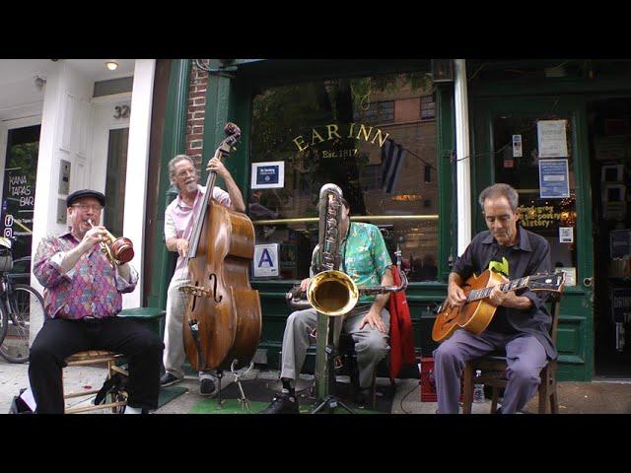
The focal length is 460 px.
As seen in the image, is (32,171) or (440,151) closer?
(440,151)

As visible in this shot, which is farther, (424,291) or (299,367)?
(424,291)

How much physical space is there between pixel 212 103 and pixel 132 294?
2187 mm

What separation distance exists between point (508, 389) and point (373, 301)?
4.25 feet

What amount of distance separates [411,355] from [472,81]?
262 centimetres

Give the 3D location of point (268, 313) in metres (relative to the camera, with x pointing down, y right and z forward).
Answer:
(0.77, -0.46, 4.61)

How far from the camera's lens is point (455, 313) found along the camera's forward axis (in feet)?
9.96

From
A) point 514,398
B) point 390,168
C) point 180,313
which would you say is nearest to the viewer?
point 514,398

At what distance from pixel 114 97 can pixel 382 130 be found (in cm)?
347

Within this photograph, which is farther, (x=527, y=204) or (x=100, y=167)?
(x=100, y=167)

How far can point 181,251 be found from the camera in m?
3.63

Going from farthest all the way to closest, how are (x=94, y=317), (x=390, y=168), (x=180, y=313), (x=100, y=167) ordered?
1. (x=100, y=167)
2. (x=390, y=168)
3. (x=180, y=313)
4. (x=94, y=317)

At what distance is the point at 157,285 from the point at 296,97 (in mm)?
2459

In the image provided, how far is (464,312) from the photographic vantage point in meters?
2.91

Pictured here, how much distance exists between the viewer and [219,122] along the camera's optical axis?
187 inches

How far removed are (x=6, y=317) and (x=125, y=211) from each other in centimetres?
182

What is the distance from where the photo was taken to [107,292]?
314 cm

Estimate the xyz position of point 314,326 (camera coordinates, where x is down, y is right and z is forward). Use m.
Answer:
(0.69, -0.01, 3.53)

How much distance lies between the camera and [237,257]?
3.47 meters

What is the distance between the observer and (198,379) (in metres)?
4.26

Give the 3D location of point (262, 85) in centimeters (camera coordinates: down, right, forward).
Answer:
(-163, -57, 500)

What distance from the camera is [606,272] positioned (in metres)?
6.42

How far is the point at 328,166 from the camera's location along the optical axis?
4.89 meters
